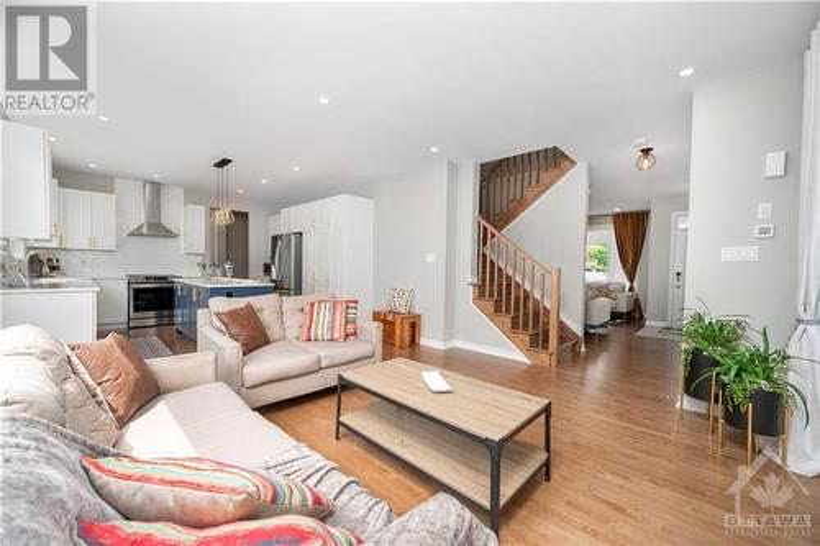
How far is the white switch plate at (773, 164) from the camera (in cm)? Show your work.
Edges: (775, 151), (775, 178)
Real size ≈ 19.3 cm
Size in pixels = 178 - 151 = 27 px
Focal length ≈ 330 px
Depth = focal length · real size / size in pixels = 330 · 19.3 / 27 = 235.9 cm
